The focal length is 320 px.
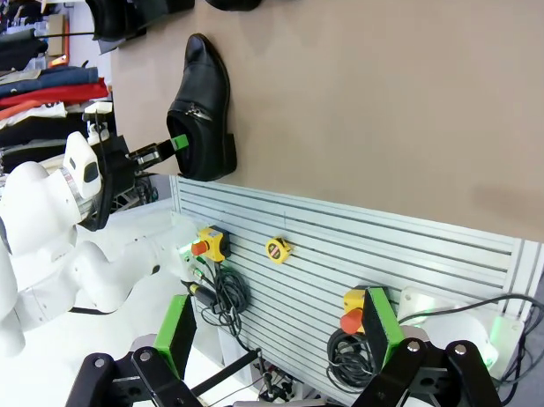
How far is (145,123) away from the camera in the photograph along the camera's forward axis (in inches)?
31.37

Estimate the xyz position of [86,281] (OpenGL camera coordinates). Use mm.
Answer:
(-489, -205, -731)

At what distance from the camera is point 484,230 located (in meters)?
0.305

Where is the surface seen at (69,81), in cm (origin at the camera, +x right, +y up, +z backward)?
(-110.9, 67.0, -141.4)

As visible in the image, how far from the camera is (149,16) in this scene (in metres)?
0.545

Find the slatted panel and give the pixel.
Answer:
[344,246]

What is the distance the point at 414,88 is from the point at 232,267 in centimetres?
73.7

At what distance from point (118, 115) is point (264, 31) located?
0.678 metres

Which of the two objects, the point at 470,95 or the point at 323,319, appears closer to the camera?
the point at 470,95

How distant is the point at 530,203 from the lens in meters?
0.260

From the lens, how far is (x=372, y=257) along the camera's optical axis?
1.917 ft

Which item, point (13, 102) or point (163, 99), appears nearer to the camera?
point (163, 99)

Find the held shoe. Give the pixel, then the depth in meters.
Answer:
(204, 109), 0.503 meters

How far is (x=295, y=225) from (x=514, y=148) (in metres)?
0.498

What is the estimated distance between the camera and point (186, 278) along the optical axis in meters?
0.983

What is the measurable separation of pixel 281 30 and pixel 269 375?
85.8 cm

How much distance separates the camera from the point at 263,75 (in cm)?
47.7

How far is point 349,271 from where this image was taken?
63.2 centimetres

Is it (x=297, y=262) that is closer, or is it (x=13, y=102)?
(x=297, y=262)
